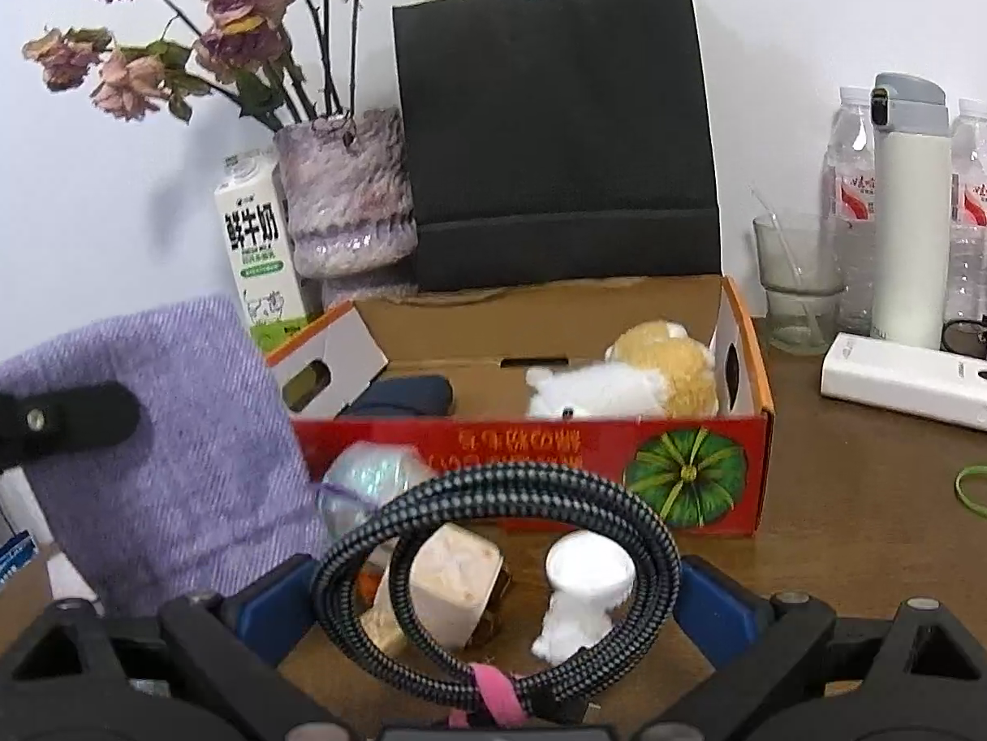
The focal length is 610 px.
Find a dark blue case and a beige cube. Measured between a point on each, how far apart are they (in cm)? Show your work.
Dark blue case: at (408, 396), depth ≈ 42.7 cm
Beige cube: at (452, 588), depth ≈ 23.8 cm
Offset in the image plane ≈ 9.6 cm
Depth offset = 42.7 − 23.8 = 18.9 cm
Distance = √(offset in the image plane² + depth offset²) = √(9.6² + 18.9²) = 21.2 cm
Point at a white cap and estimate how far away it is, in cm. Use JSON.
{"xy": [582, 577], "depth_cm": 25.9}
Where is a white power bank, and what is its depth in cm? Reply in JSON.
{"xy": [918, 381], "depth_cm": 34.2}
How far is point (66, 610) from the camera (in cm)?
7.3
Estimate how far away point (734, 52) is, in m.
0.46
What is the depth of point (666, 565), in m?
0.12
